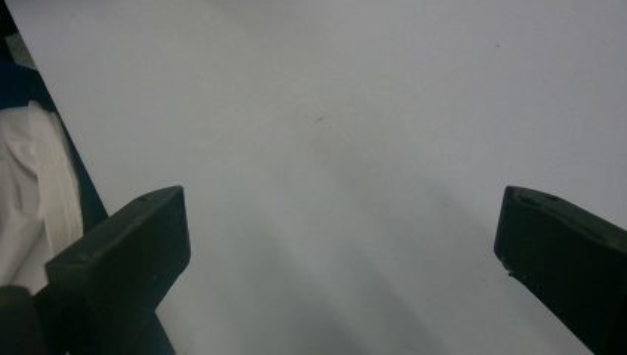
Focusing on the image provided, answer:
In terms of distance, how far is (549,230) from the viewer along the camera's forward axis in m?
0.075

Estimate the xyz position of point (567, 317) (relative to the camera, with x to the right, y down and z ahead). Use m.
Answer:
(0.059, 0.032, 0.074)

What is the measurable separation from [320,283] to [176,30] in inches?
8.22

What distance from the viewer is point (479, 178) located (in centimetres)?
15.9

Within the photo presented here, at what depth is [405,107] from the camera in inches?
7.25

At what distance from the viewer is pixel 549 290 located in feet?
0.255

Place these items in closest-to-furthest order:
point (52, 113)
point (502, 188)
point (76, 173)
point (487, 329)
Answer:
point (487, 329), point (502, 188), point (76, 173), point (52, 113)

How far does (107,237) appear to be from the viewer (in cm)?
6.4

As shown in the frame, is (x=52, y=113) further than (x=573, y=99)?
Yes

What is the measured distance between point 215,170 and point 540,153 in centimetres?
16.9

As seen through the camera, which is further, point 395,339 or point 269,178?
point 269,178

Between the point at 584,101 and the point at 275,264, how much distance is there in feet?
0.626

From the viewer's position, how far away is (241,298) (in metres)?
0.138

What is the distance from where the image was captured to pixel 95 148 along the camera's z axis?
0.182 m

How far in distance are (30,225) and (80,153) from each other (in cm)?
4.4

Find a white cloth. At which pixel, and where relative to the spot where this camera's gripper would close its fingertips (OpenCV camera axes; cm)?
(28, 193), offset (-16.5, 0.2, 6.3)

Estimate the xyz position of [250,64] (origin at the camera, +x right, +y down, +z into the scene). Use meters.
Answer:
(-0.041, -0.074, 0.210)

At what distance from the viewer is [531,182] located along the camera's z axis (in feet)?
0.514
